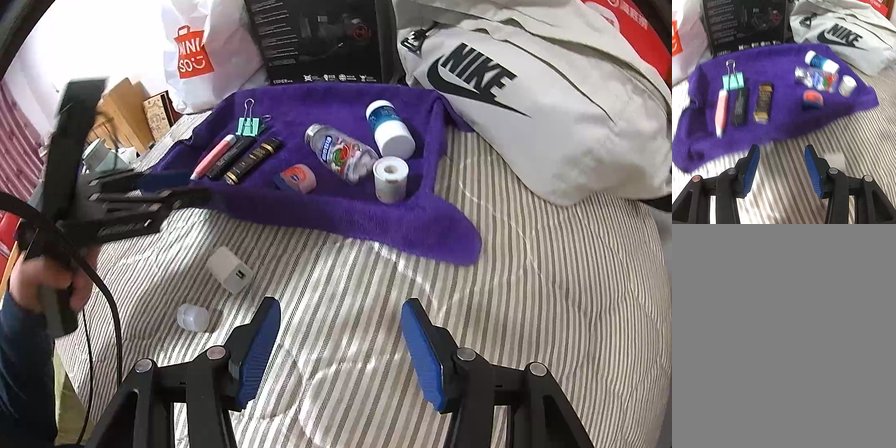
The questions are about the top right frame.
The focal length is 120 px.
Input: Judging from the image, how far is the gold-black tube seen at (763, 101) from the pink tube seen at (722, 111)?
a. 6.9 cm
b. 4.3 cm
Output: a
Input: Guess how far the pink tube seen at (722, 111) is from the lens.
a. 17.7 cm
b. 6.0 cm
c. 10.3 cm
d. 30.4 cm
Output: a
Input: Work out how far the purple towel seen at (784, 121) is from the black tube seen at (740, 107).
a. 16.5 cm
b. 8.0 cm
Output: b
Input: Determine whether the purple towel seen at (784, 121) is located at a distance greater than 8 cm from the camera.
a. Yes
b. No
Output: a
